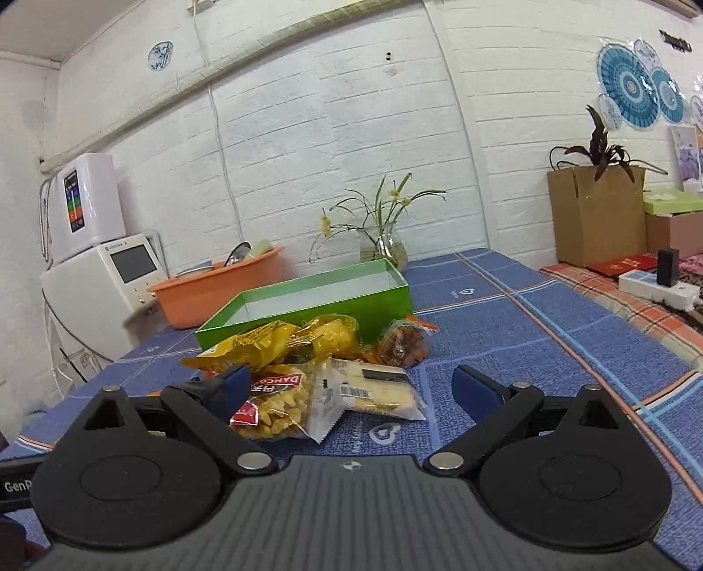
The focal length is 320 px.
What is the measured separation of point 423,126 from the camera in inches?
30.87

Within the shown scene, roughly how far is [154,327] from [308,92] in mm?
824

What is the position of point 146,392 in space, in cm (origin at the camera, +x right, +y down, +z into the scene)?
(-30.4, 15.9, 39.6)

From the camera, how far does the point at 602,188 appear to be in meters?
0.62

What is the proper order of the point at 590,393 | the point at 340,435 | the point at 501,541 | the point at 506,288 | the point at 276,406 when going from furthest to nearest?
the point at 506,288
the point at 340,435
the point at 276,406
the point at 590,393
the point at 501,541

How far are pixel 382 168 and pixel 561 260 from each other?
573mm

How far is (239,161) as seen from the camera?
2.778 feet

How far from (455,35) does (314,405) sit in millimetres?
975

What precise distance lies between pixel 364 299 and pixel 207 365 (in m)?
0.19

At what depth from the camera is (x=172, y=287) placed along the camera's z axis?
65.7 cm

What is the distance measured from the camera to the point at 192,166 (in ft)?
2.81

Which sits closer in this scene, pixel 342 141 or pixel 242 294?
pixel 242 294

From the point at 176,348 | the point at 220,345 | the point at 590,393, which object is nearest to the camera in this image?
the point at 590,393

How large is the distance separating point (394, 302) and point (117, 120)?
1.10m

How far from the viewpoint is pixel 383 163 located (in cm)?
82.0

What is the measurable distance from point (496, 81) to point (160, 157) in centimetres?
103.8

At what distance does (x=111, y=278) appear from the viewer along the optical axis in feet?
2.31

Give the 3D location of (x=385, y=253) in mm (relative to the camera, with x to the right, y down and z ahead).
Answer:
(75, -73, 741)

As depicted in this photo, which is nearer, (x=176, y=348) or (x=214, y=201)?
(x=176, y=348)

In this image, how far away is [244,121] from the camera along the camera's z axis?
815 mm

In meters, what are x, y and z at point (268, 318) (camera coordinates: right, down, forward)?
(-0.101, 0.040, 0.385)

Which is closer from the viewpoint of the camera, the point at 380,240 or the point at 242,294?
the point at 242,294

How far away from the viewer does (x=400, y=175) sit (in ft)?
2.70
